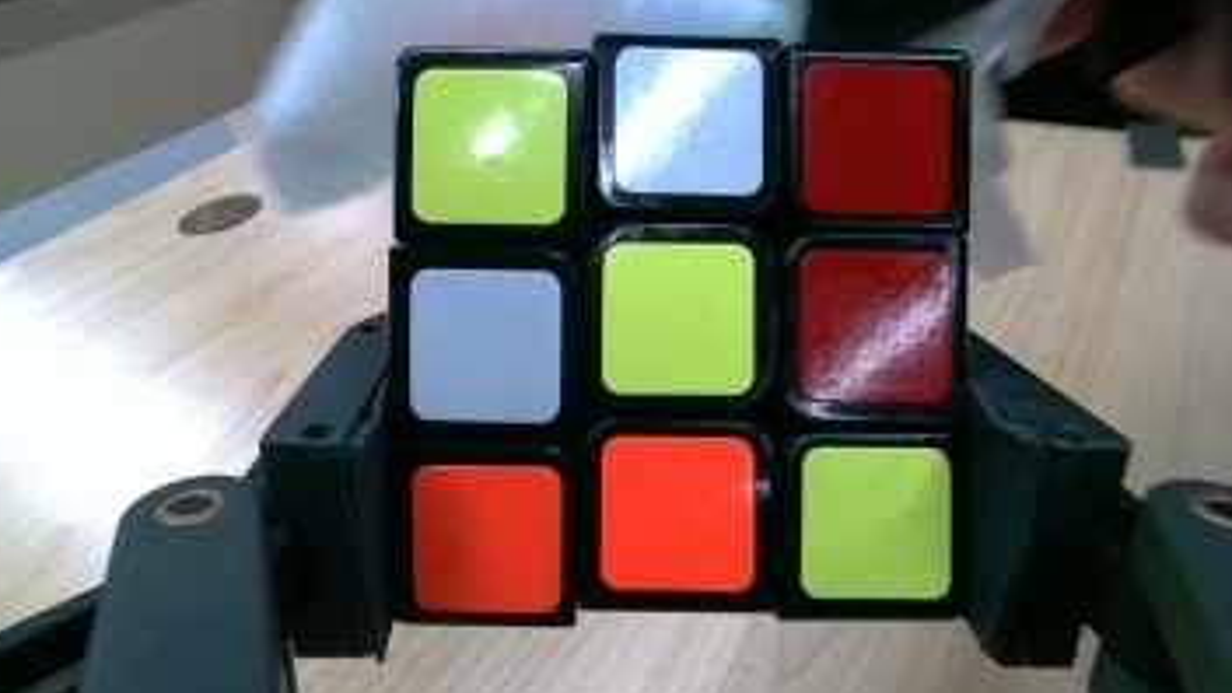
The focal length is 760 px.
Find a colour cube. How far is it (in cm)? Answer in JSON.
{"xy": [680, 253], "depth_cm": 8.0}
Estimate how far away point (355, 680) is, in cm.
19.8
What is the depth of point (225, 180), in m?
0.48
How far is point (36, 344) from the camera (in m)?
0.35
